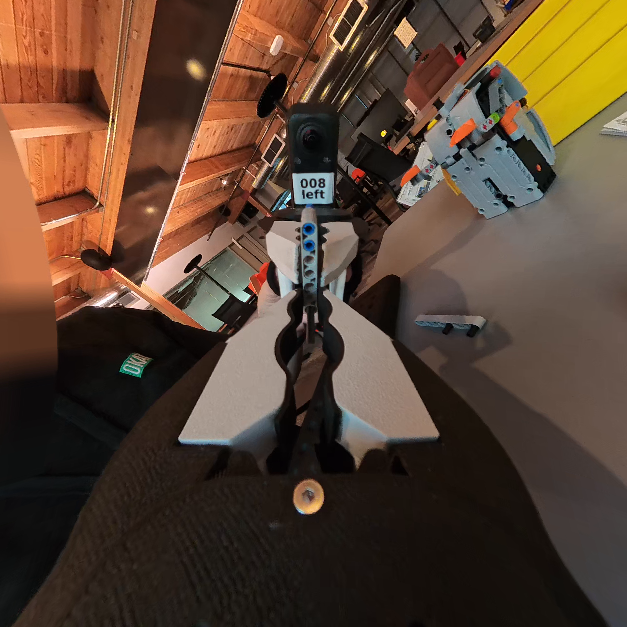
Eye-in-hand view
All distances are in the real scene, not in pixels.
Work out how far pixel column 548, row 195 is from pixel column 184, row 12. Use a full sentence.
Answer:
A straight line from pixel column 548, row 195 to pixel column 184, row 12 would be 3.39 m long.
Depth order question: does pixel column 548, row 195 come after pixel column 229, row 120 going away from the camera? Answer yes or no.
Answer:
No
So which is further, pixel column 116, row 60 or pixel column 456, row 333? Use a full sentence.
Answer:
Of pixel column 116, row 60 and pixel column 456, row 333, the one sitting further away is pixel column 116, row 60.
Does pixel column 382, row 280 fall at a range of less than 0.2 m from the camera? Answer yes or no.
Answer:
No
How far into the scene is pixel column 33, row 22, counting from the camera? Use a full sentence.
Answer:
From the viewpoint of this photo, pixel column 33, row 22 is 2.04 m away.
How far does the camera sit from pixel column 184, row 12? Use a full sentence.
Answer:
The z-distance from the camera to pixel column 184, row 12 is 2.22 m.
